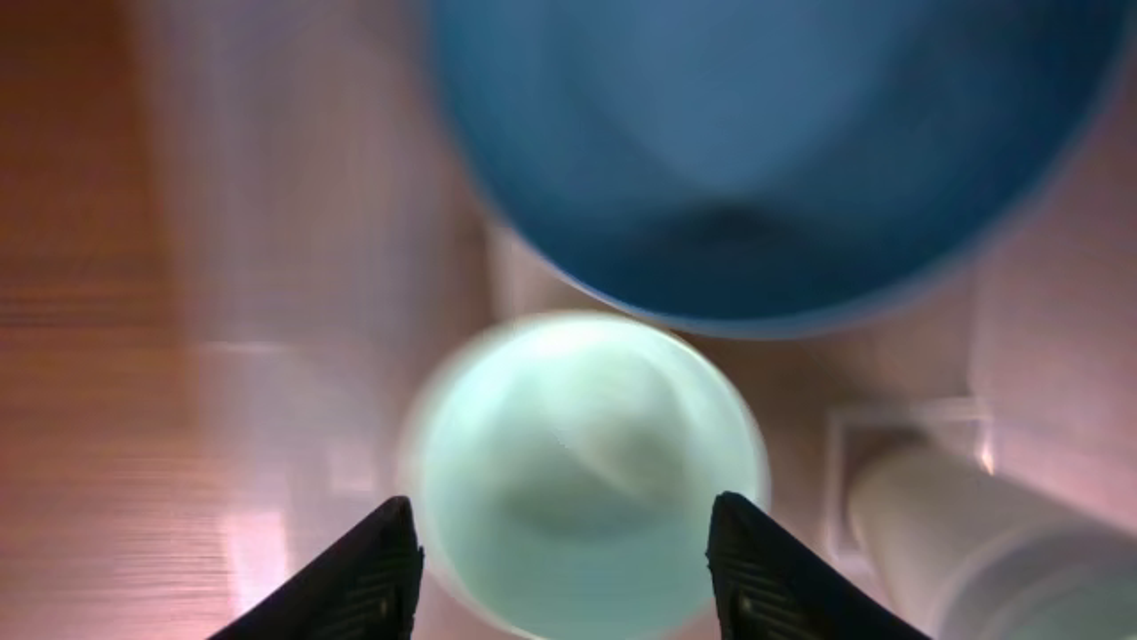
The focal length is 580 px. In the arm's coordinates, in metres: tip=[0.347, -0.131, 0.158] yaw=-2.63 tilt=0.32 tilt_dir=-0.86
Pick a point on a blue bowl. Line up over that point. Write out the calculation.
Blue bowl: pixel (748, 157)
Where the gripper would land: (592, 350)
Error right in the picture ≈ 0.058 m
Error up in the picture ≈ 0.079 m
Picture right, in the arm's axes = (cos(yaw), sin(yaw)) = (cos(-2.63), sin(-2.63)) = (-0.872, -0.490)
Picture up, in the arm's axes = (-sin(yaw), cos(yaw)) = (0.490, -0.872)
Move = error right × picture right + error up × picture up = 0.058 × (-0.872, -0.490) + 0.079 × (0.490, -0.872) = (-0.012, -0.097) m
New position = tip + move = (0.347, -0.131) + (-0.012, -0.097) = (0.335, -0.228) m
Distance to move = √((-0.012)² + (-0.097)²) = 0.098 m
Lined up to begin with (within 0.02 m)? 0.098 ≥ 0.02, so no
